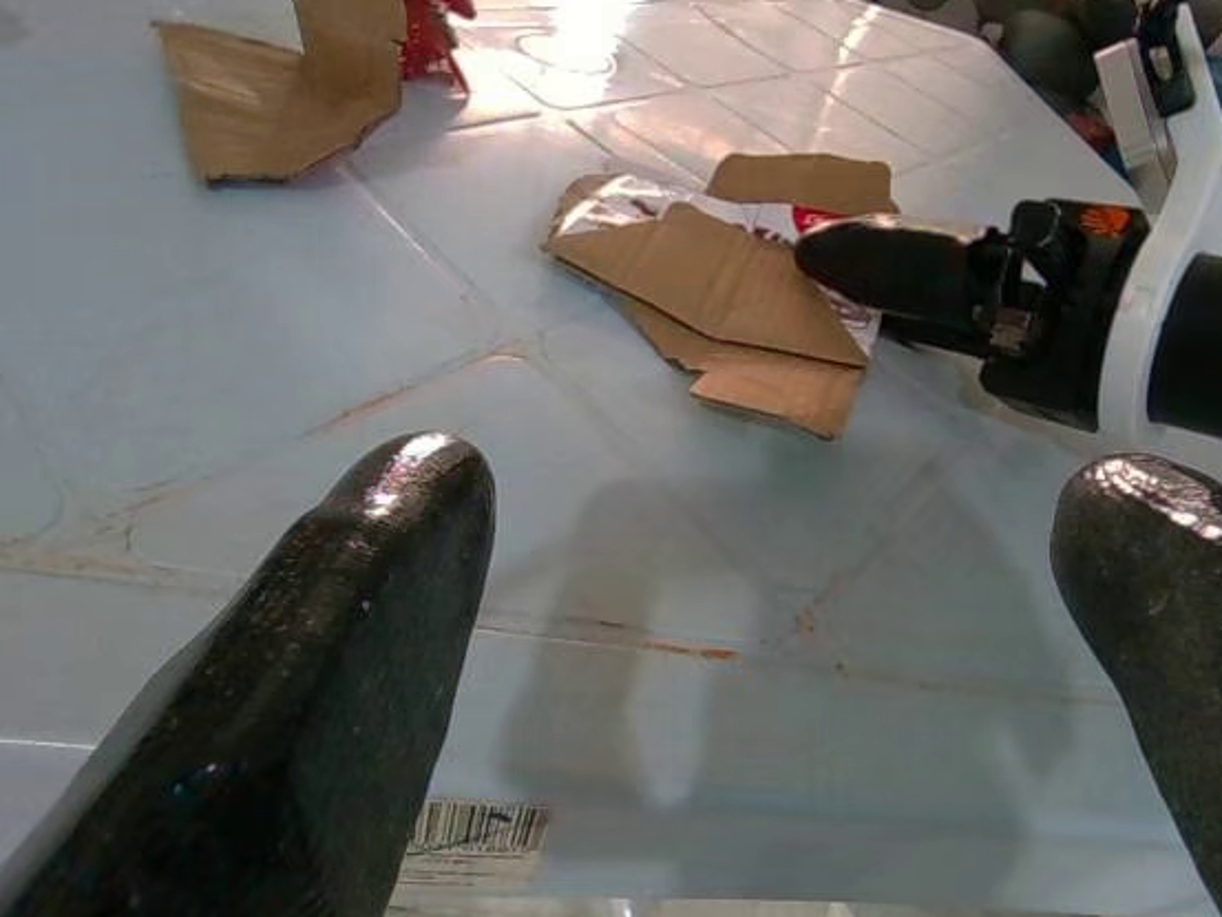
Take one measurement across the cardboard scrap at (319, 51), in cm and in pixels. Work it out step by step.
Physical size ~ 7.8 cm
Opposite edges: (181, 121), (402, 10)
Apparent size = sqrt((402 - 181)**2 + (121 - 10)**2) = 247 px
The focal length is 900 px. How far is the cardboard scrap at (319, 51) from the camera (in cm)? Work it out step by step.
Distance = focal length * physical size / apparent size = 900 * 7.8 / 247 = 28.4 cm
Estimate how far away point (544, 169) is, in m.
0.34
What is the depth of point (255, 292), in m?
0.23
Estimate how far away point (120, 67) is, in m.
0.30
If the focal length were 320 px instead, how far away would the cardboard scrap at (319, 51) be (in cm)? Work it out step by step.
Distance = focal length * physical size / apparent size = 320 * 7.8 / 247 = 10.1 cm
